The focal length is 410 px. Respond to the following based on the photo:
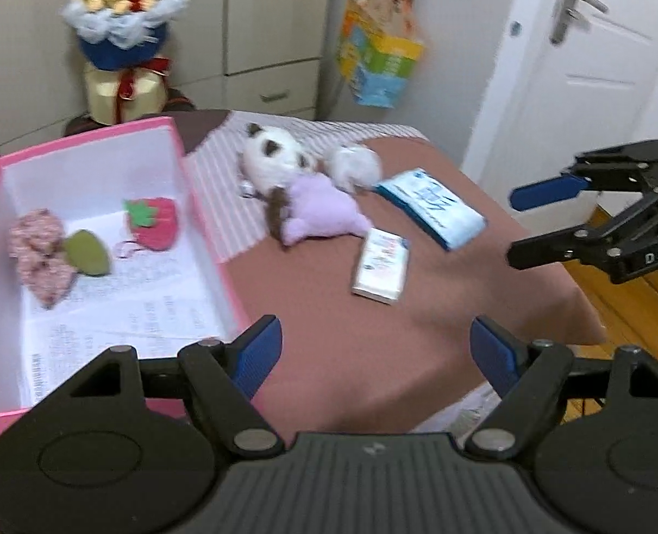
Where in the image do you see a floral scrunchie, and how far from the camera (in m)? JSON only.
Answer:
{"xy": [39, 249], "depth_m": 0.301}

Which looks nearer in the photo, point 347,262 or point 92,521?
point 92,521

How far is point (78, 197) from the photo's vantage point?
38.5 cm

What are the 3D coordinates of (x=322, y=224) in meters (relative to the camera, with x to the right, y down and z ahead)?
(-0.007, -0.044, 0.421)

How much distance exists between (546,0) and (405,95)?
443 millimetres

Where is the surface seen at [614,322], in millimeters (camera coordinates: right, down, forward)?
(1059, 238, 1243)

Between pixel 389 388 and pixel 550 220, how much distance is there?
51.55 inches

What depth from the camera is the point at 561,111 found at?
0.913 meters

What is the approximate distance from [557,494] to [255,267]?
0.377 m

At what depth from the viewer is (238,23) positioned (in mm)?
973

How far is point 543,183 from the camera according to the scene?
25.4cm

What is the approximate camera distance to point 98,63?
642 millimetres

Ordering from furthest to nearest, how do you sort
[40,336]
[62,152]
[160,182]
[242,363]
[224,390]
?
[160,182], [62,152], [40,336], [242,363], [224,390]

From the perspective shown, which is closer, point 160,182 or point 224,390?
point 224,390

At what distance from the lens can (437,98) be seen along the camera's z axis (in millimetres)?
877

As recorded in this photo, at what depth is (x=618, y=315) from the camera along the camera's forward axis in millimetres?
1268

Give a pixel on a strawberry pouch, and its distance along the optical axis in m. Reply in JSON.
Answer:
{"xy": [153, 217], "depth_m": 0.379}

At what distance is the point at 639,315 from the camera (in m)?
1.267

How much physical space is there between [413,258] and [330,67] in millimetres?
1049
